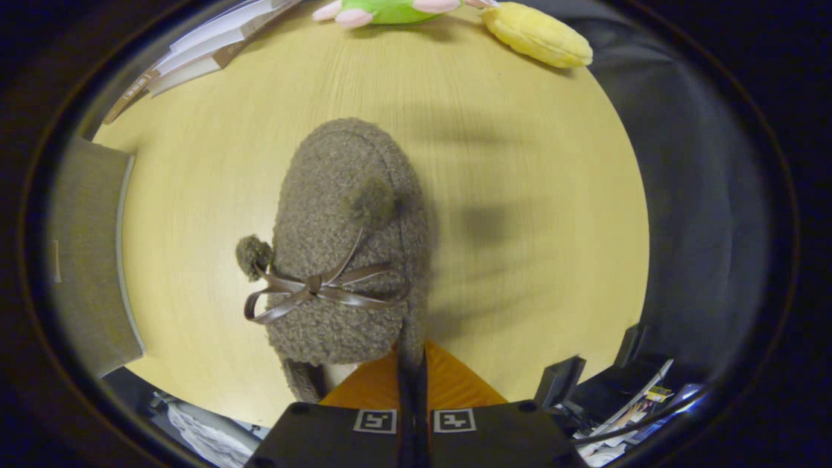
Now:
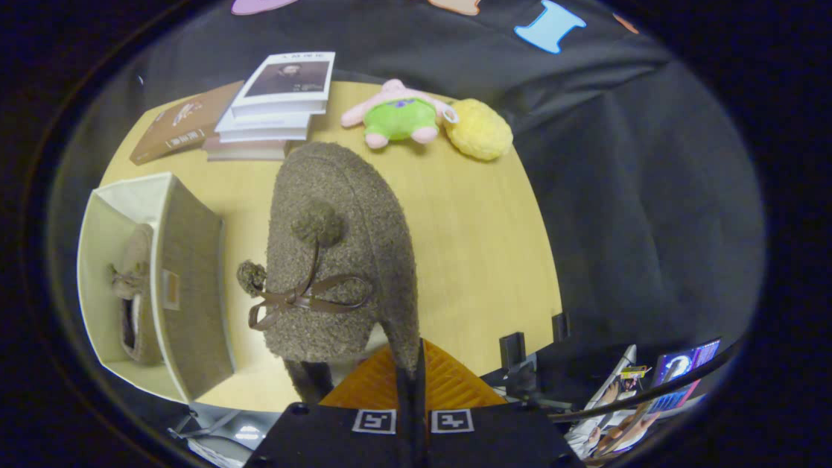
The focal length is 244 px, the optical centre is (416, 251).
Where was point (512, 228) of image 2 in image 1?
[601, 176]
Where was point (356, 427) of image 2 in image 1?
on the gripper
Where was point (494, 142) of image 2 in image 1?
[564, 40]
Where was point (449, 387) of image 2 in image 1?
on the gripper
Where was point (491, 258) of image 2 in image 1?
[563, 225]
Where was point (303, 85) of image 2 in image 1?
out of view
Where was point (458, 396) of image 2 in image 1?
on the gripper
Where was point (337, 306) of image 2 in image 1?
moved
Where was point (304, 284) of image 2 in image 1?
moved
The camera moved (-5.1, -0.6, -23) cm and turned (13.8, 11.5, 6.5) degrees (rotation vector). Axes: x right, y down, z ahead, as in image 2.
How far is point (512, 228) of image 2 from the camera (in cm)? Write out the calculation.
In image 1: (601, 176)
Lens distortion: too large to triangulate
Depth ≈ 49.6 cm
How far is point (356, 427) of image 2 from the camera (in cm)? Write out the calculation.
In image 1: it moves with the camera, so can't triangulate
Depth ≈ 5.5 cm
